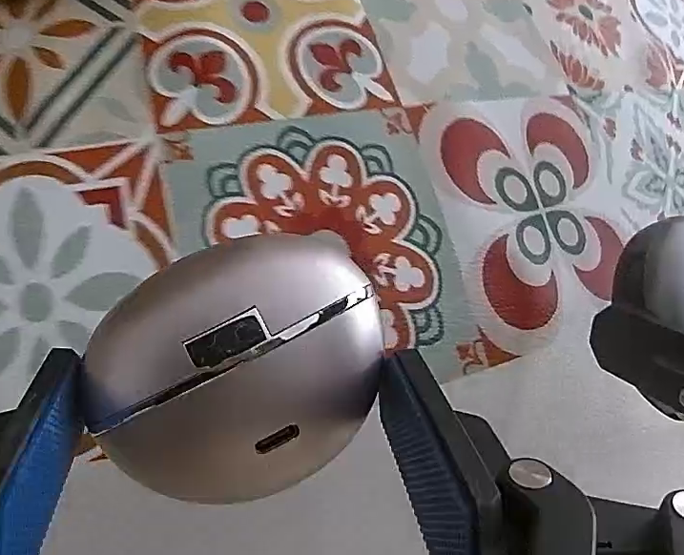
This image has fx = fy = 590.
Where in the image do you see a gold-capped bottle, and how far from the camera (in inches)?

not visible

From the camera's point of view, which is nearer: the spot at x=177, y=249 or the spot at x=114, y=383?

the spot at x=114, y=383

